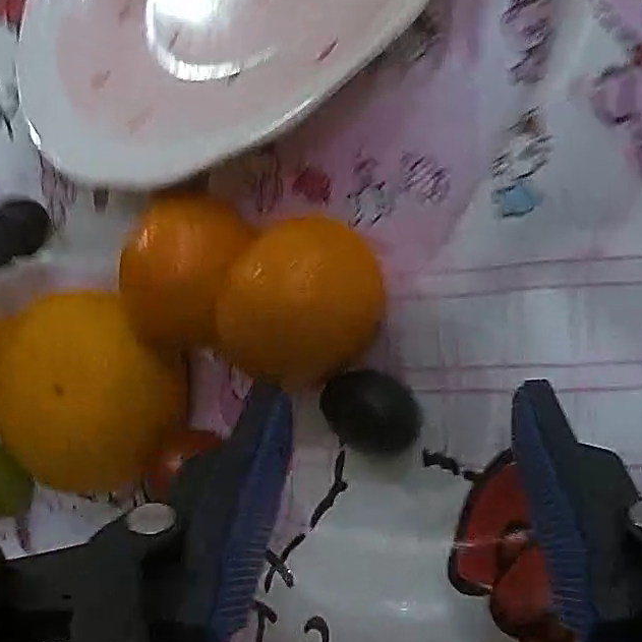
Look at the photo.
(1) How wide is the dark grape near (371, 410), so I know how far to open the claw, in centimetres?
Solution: About 2.5 cm, judging by the image.
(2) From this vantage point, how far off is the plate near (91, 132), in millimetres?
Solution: It's 195 mm away.
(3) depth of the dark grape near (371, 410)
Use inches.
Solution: Roughly 5.6 in.
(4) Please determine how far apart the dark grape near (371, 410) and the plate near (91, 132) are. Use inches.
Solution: My estimate is 5.4 in.
